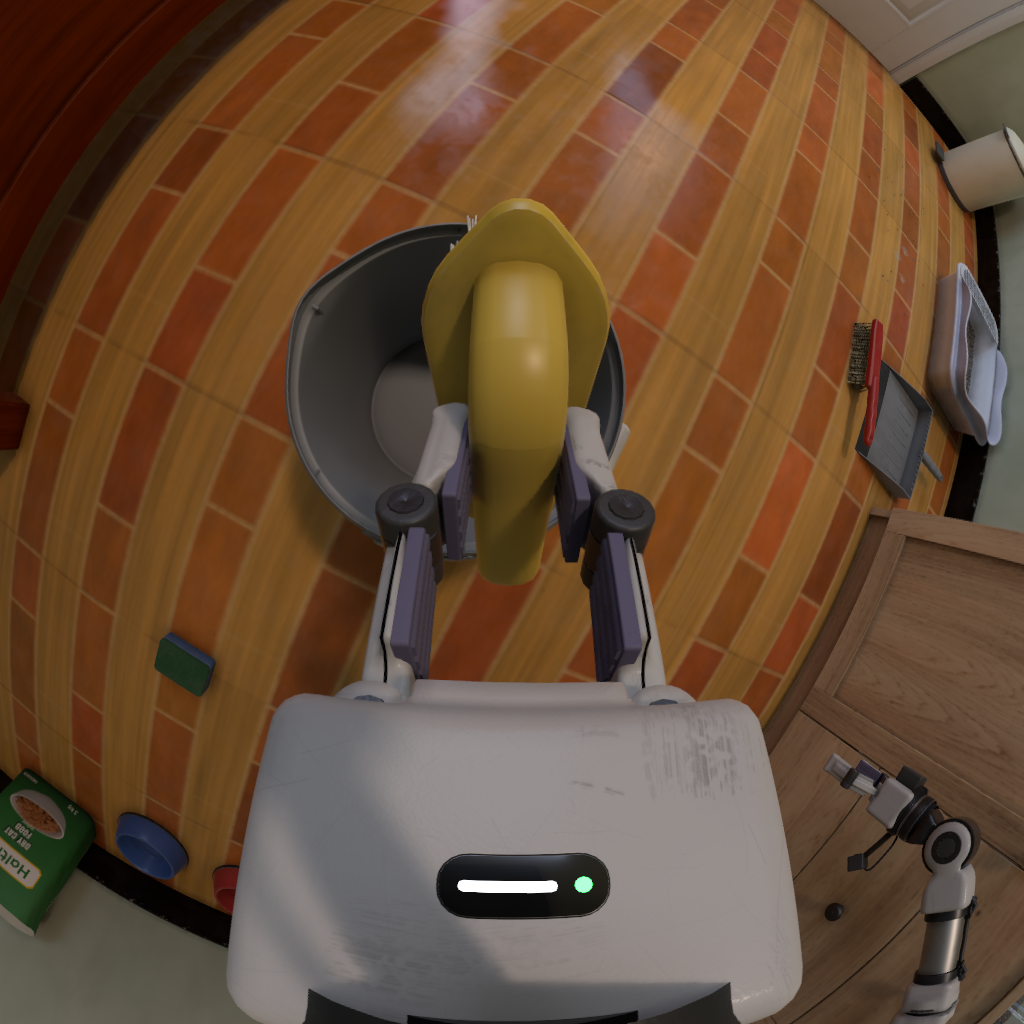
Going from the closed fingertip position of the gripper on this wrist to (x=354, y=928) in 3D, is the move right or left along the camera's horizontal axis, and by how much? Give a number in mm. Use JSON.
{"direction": "left", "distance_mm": 18}

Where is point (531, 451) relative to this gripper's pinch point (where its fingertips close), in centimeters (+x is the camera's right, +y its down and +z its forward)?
(0.4, -0.1, -1.8)

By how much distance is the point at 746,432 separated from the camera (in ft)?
2.25

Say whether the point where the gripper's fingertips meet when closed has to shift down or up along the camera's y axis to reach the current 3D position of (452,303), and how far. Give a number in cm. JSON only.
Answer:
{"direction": "up", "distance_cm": 5.0}

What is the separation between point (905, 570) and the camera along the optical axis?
2.071 feet

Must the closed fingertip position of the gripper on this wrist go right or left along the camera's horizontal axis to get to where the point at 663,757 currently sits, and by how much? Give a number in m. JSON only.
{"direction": "right", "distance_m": 0.018}

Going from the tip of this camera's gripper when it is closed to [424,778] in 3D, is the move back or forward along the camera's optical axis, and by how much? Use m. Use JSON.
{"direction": "back", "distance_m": 0.089}

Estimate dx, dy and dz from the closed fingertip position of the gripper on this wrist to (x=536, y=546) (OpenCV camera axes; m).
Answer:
(0.008, 0.027, 0.029)

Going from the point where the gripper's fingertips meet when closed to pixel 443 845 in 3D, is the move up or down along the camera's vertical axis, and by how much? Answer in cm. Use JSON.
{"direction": "down", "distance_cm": 5.2}

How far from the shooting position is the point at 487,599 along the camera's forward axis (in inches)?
25.29

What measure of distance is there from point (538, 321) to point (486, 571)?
10.5 centimetres

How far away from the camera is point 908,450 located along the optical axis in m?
0.79

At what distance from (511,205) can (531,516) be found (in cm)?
9.5

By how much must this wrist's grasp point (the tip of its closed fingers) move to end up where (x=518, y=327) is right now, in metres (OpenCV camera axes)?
(0.001, -0.032, -0.028)

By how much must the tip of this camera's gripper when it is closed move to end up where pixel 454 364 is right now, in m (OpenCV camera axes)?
(-0.021, -0.037, 0.014)

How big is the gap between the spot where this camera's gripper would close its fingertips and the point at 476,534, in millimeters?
39

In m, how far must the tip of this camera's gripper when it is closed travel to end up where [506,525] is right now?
0.02

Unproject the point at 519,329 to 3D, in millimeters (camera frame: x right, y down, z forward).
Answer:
(2, -46, 108)

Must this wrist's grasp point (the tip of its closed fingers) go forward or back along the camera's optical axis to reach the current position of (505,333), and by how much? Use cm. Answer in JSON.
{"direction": "back", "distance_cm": 2.8}

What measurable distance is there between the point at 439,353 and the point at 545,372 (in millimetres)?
53
